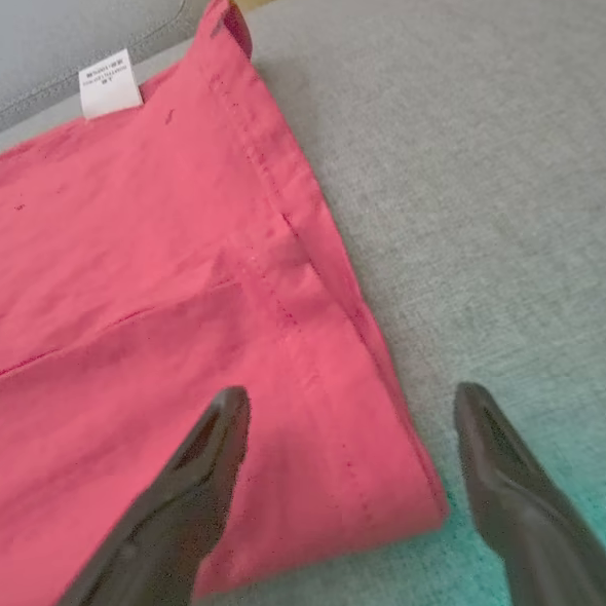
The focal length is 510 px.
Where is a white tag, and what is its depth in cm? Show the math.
Position in the image: (107, 81)
Opposite edges: (80, 91), (133, 77)
Size in the image = √((133 - 80)² + (91 - 77)²) = 55 px
Physical size ≈ 2.6 cm
Depth = focal length · physical size / size in the image = 510 · 2.6 / 55 = 24.1 cm
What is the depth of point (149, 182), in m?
0.184
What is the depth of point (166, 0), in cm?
47.5
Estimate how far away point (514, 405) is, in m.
0.110
